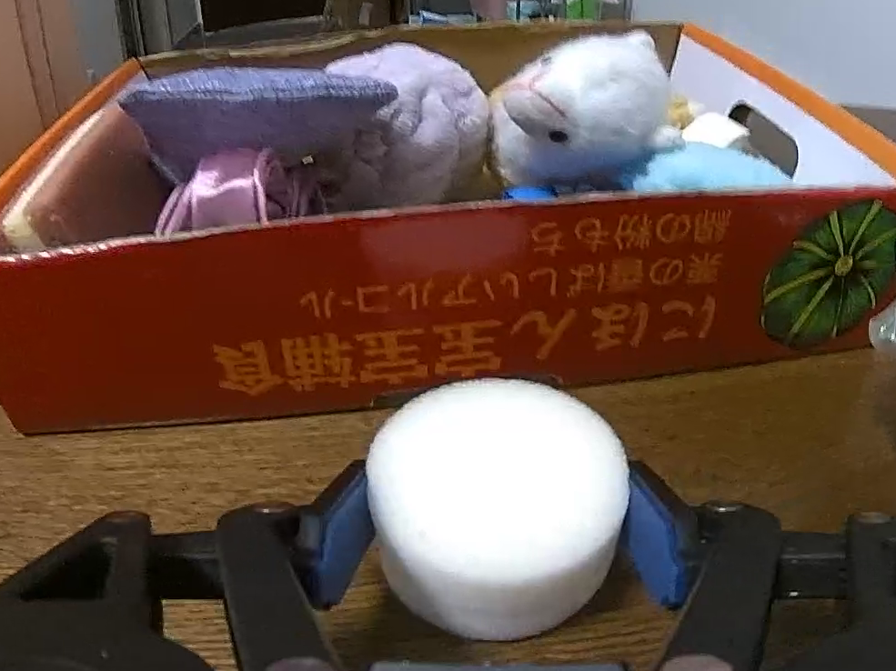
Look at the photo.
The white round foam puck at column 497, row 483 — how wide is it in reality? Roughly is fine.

5 centimetres.

